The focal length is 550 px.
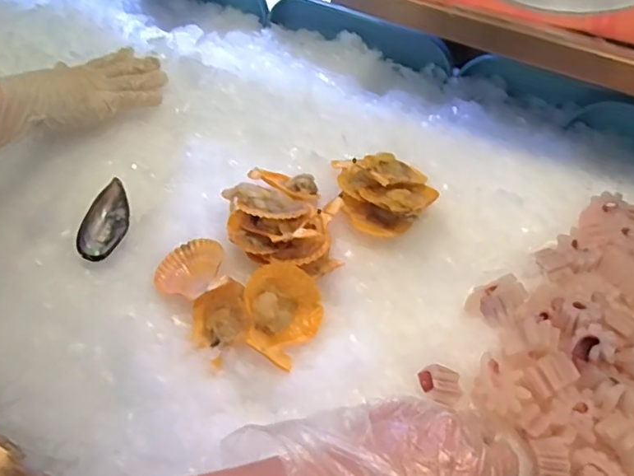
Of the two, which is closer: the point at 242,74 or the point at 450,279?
the point at 450,279

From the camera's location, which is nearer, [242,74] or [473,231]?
[473,231]

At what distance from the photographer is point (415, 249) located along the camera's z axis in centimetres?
48.6

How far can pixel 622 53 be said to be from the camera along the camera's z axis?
0.459 m

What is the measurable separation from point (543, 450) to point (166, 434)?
25.6 centimetres

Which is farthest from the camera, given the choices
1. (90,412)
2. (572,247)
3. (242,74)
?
(242,74)

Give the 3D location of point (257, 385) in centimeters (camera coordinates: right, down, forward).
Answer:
(-4.4, 11.1, 40.9)

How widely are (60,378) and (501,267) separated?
0.364 meters

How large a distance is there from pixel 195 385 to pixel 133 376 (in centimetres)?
4.9

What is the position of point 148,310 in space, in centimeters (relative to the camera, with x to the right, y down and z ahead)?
(-14.1, 6.1, 45.3)

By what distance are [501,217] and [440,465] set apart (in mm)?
272

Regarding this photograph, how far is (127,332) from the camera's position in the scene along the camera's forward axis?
0.438 meters

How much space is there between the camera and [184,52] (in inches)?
25.88

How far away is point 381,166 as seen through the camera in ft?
1.713

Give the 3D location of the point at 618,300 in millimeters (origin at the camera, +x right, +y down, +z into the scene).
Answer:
(234, 48, 434)

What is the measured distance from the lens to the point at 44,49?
682mm

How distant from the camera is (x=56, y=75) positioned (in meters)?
0.552

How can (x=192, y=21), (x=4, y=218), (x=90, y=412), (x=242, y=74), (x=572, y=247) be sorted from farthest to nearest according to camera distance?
(x=192, y=21) > (x=242, y=74) > (x=4, y=218) > (x=572, y=247) > (x=90, y=412)

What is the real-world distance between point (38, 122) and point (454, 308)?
0.423 metres

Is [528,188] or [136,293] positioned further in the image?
[528,188]

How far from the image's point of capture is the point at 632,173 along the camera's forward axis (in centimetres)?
52.8

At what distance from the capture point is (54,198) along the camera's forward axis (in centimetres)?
51.7

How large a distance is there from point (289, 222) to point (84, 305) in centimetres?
18.7
